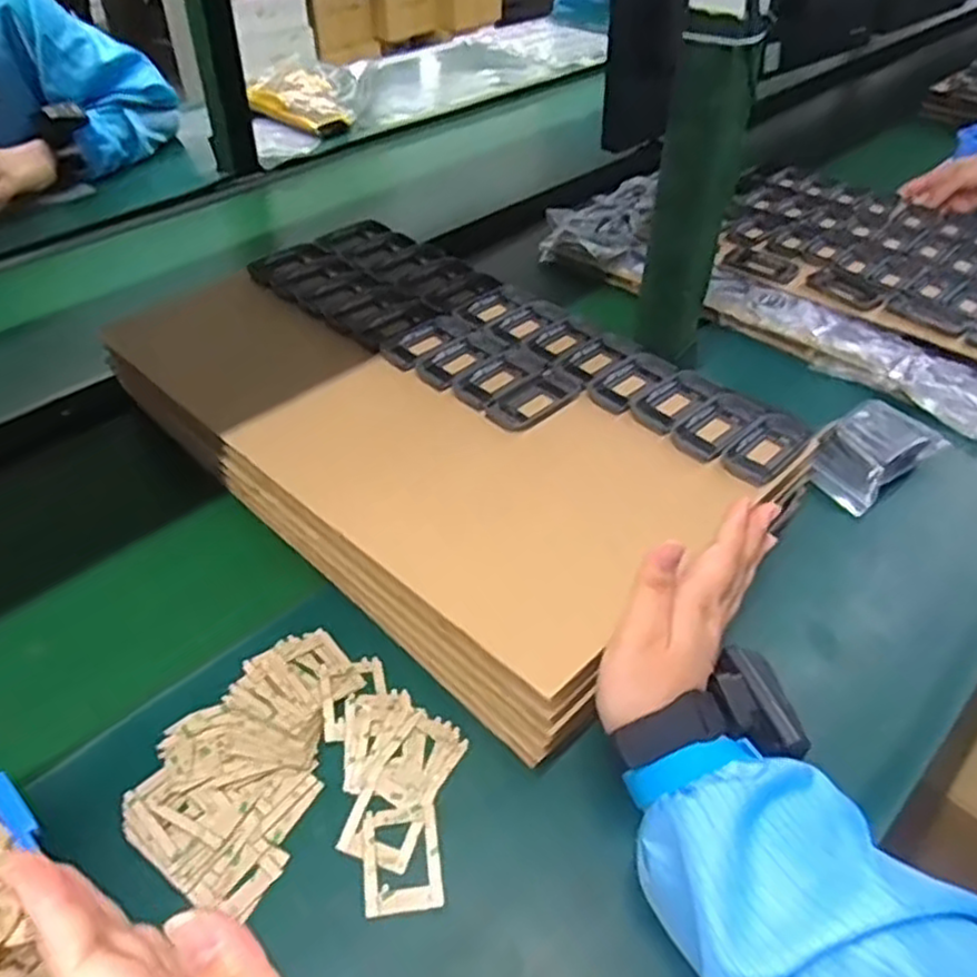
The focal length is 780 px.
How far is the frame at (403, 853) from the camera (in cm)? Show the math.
Edge pixels: (400, 807), (400, 914)
Real size ≈ 5.7 cm
Apparent size = 914 − 807 = 107 px
Distance = focal length × real size ÷ apparent size = 780 × 5.7 ÷ 107 = 41.6 cm
